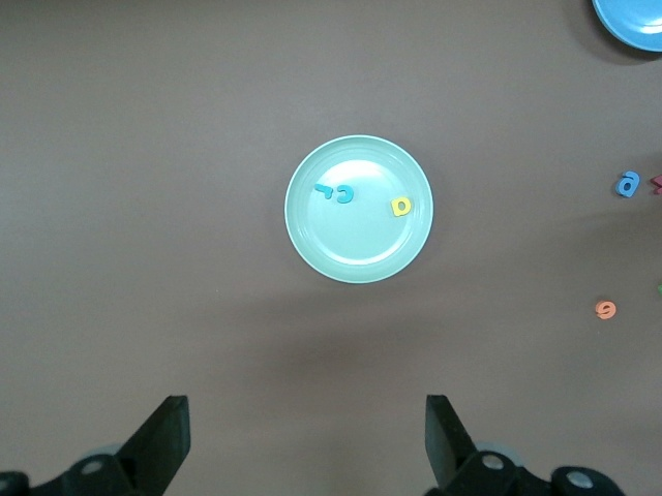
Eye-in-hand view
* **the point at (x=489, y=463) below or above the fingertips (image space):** below
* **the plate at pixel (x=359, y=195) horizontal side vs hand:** right
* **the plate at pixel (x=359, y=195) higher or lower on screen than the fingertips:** higher
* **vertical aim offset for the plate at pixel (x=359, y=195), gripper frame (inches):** up by 4
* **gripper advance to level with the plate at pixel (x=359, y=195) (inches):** 16
